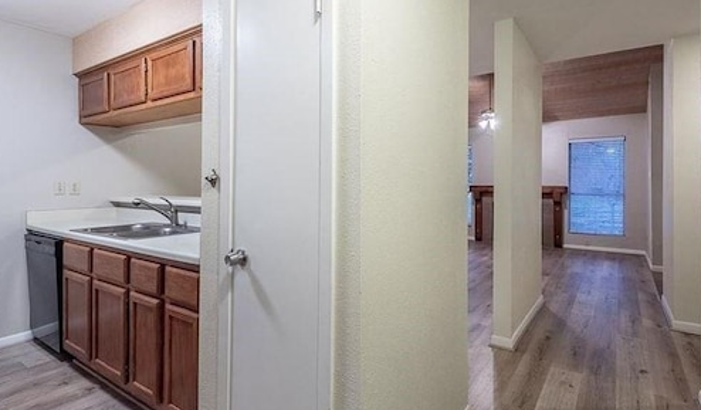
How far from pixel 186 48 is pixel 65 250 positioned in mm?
1512

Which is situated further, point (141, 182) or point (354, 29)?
point (141, 182)

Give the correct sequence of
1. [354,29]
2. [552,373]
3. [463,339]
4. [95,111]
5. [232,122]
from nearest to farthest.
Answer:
[354,29] < [232,122] < [463,339] < [552,373] < [95,111]

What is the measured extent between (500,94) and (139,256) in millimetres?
2434

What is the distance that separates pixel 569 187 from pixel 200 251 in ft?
23.1

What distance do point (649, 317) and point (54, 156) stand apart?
5076 millimetres

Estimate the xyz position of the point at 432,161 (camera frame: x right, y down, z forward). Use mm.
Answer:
(331, -178, 1536)

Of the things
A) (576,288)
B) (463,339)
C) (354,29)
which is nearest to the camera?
(354,29)

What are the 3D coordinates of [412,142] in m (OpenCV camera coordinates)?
(0.23, -0.23, 1.39)

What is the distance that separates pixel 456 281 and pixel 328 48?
1169 millimetres

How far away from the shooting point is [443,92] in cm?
161

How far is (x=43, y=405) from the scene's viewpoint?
7.33 feet

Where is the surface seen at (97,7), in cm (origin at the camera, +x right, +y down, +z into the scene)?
(-169, -133, 270)

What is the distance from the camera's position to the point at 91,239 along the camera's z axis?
7.76ft

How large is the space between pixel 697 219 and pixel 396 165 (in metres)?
2.97

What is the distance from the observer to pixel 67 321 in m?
2.66

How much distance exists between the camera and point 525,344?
2767 millimetres

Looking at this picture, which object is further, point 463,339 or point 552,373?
point 552,373

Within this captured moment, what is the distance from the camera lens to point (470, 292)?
408cm

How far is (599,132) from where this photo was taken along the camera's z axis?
650 cm

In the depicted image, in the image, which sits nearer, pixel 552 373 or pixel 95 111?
pixel 552 373

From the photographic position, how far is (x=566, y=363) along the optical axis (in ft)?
8.03

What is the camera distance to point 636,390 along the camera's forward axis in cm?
211
